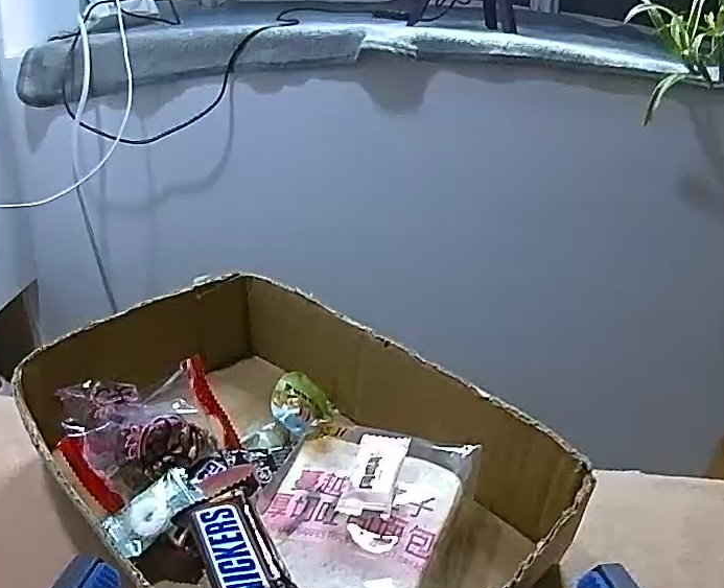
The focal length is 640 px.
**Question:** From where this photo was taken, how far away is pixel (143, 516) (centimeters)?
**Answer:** 26.6 cm

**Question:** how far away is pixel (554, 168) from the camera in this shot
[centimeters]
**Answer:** 65.4 cm

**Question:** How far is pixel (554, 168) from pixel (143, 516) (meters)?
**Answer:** 0.544 m

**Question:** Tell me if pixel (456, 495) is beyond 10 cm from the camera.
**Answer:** Yes

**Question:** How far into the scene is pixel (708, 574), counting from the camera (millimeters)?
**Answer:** 269 mm

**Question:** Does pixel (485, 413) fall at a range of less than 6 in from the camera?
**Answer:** No

